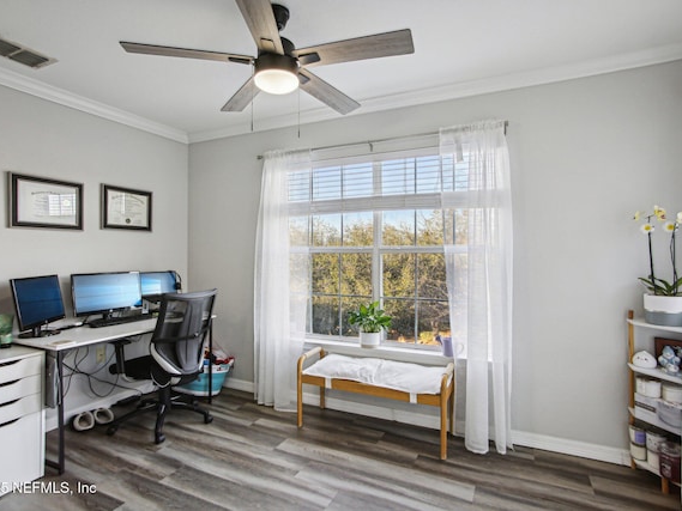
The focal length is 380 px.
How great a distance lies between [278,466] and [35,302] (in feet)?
6.55

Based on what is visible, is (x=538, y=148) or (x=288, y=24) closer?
(x=288, y=24)

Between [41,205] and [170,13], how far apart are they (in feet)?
6.10

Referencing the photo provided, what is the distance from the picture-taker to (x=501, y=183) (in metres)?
2.64

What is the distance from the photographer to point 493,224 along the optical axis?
8.63 ft

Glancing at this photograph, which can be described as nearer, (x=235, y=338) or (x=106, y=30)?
(x=106, y=30)

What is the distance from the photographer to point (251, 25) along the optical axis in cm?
159

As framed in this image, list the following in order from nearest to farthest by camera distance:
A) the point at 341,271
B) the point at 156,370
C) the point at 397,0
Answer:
the point at 397,0 < the point at 156,370 < the point at 341,271

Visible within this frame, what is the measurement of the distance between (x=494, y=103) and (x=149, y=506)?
335cm

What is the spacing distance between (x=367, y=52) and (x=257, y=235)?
213cm

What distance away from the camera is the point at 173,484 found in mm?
2266

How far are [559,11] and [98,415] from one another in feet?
13.8

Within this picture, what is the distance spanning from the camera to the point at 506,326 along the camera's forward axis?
2.61 metres

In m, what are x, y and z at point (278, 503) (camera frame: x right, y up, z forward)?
(-0.34, -1.37, 2.09)

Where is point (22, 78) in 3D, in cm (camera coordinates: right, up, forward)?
(-227, 126, 274)

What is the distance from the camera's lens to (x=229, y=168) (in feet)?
12.7

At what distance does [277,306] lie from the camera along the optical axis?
340cm

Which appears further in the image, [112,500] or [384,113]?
[384,113]

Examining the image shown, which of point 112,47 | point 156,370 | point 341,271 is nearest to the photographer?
point 112,47

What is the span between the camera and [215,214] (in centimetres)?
394

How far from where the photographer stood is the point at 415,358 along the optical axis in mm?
3001

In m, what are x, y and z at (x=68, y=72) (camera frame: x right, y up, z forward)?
(-1.90, 1.28, 2.68)

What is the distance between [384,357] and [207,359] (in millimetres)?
1685
